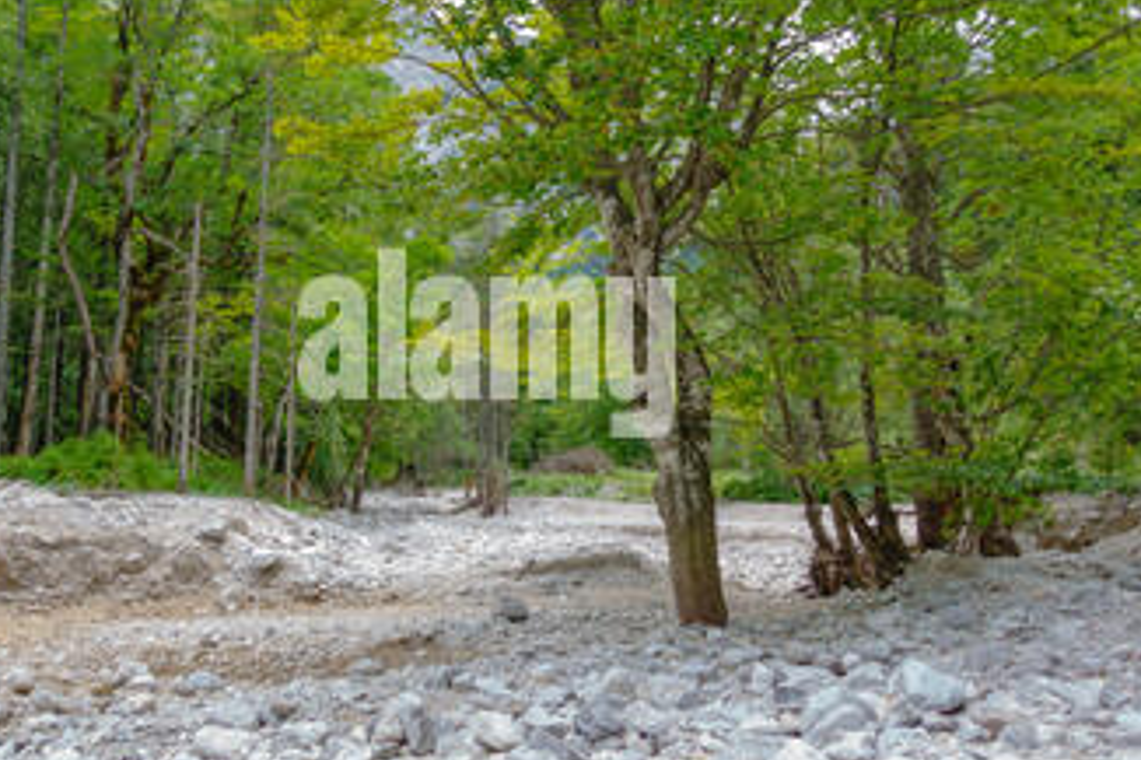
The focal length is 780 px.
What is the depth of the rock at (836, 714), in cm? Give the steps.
Opposite edges: (801, 733), (879, 710)
Real size ~ 28.9 cm
Size in the image = sqrt((879 - 801)**2 + (733 - 710)**2) = 81 px
Depth = focal length * real size / size in the image = 780 * 28.9 / 81 = 278.3 cm
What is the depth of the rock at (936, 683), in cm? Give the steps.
Opposite edges: (894, 673), (968, 703)
Real size ~ 30.4 cm
Size in the image = sqrt((968 - 894)**2 + (703 - 673)**2) = 80 px
Depth = focal length * real size / size in the image = 780 * 30.4 / 80 = 296.4 cm
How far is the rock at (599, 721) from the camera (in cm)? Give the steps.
Opposite edges: (574, 721), (624, 721)
Real size ~ 19.0 cm
Size in the image = 624 - 574 = 50 px
Depth = focal length * real size / size in the image = 780 * 19.0 / 50 = 296.4 cm
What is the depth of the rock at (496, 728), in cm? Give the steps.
Opposite edges: (472, 730), (521, 730)
Real size ~ 18.6 cm
Size in the image = 521 - 472 = 49 px
Depth = focal length * real size / size in the image = 780 * 18.6 / 49 = 296.1 cm
